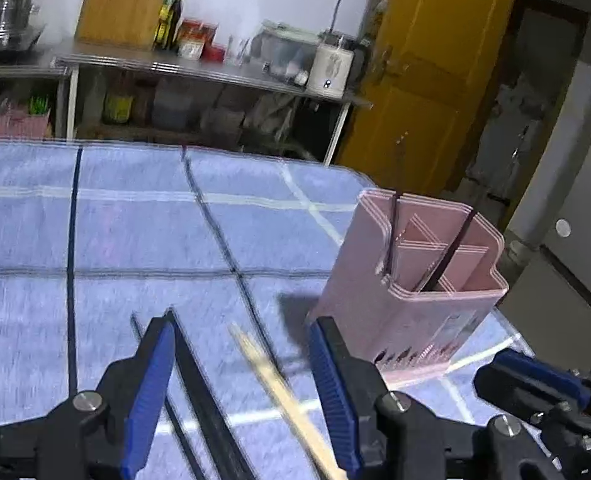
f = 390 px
- the black chopsticks at 220,431 range from camera: 246mm.
- camera depth of the spot at 30,132: 974mm.
- z offset the spot at 468,161 from the spot at 37,239: 3026mm.
- the spot at 48,34 camera range: 1158mm.
- less depth (the spot at 217,448 vs the spot at 505,105): The spot at 217,448.
- lens-to-spot at 175,34 distance: 1357mm.
